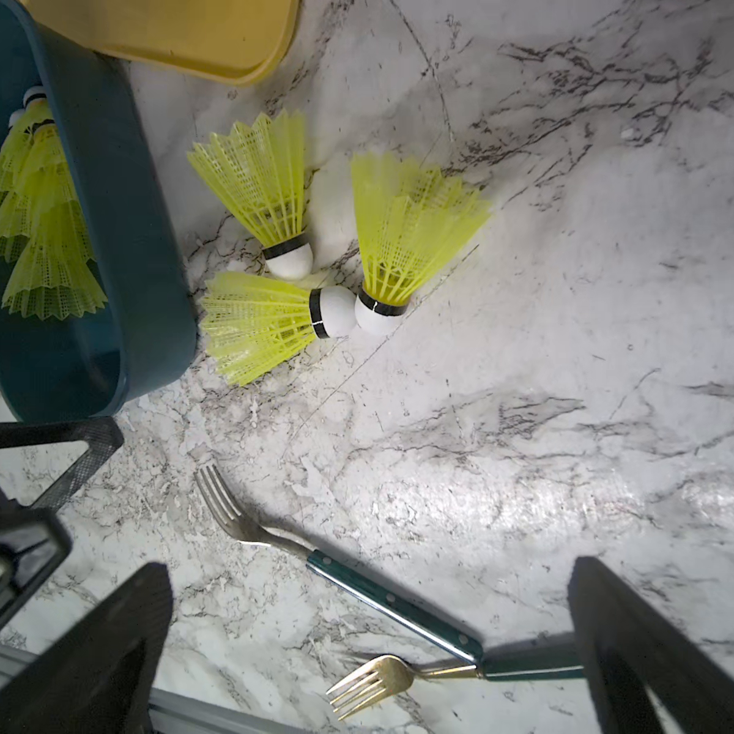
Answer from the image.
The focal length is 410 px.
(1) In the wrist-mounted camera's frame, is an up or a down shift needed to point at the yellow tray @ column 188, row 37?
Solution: up
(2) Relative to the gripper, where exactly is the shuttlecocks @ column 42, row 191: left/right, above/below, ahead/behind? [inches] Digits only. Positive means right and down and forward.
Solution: -8.3, -2.3, 8.4
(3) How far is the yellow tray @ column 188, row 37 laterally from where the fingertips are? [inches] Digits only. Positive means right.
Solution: -4.5
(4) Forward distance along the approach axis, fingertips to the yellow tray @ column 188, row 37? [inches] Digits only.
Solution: 9.7
